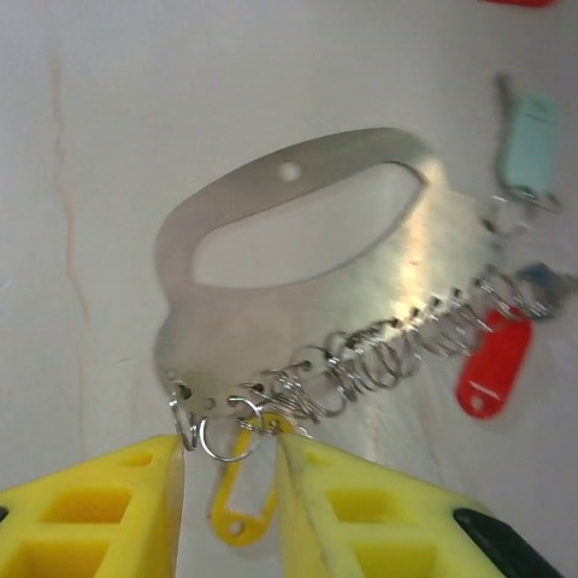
A ruler laid along the red-tagged key seen at (489, 373) would read about 4.3 cm.
Along the camera's viewing axis, the red-tagged key seen at (489, 373) is 19.2 cm out.
The depth of the yellow tag is 17.0 cm.
